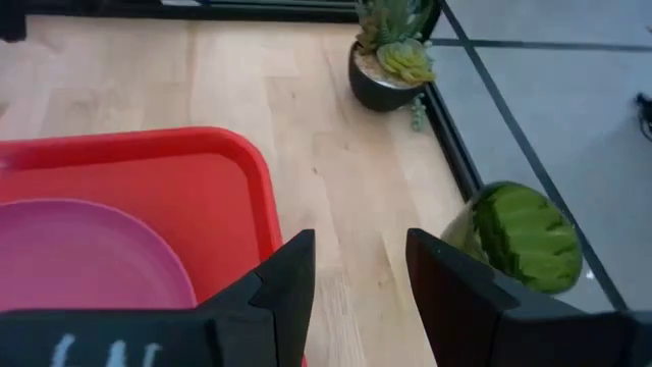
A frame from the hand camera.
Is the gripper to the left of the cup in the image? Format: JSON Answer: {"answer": true}
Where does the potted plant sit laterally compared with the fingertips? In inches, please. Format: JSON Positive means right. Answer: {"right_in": 2.5}
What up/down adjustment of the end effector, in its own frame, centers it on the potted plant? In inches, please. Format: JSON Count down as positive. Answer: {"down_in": -2.4}
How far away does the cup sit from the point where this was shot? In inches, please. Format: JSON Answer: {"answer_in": 10.6}
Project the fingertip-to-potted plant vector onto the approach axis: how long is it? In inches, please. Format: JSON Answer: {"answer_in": 12.0}
